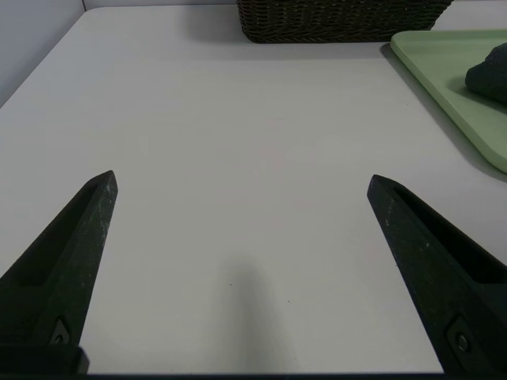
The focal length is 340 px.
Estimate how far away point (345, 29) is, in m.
0.42
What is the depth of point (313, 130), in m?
0.30
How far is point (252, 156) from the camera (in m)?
0.28
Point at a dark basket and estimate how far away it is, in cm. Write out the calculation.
Position in the image: (277, 20)
Endpoints: (240, 21), (434, 21)
Apparent size = 434 − 240 = 194 px
True size ≈ 23.9 cm
Depth = focal length × true size ÷ apparent size = 340 × 23.9 ÷ 194 = 41.9 cm
